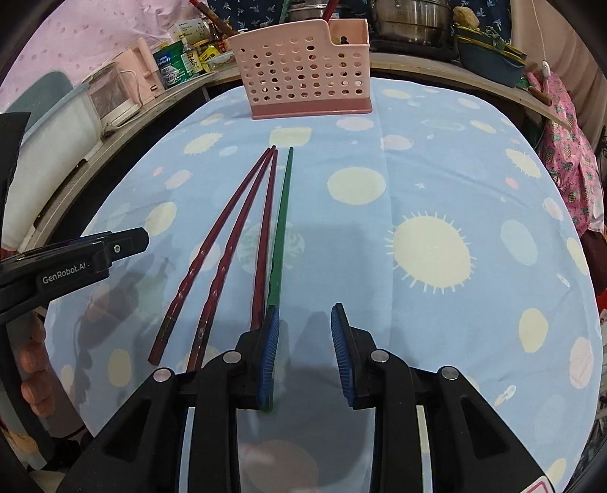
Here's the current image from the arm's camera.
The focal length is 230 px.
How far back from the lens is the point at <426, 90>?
33.2 centimeters

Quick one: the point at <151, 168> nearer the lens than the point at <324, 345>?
No

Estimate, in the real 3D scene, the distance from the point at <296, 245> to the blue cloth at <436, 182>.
14.3 centimeters

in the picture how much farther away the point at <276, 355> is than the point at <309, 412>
2.1 centimeters

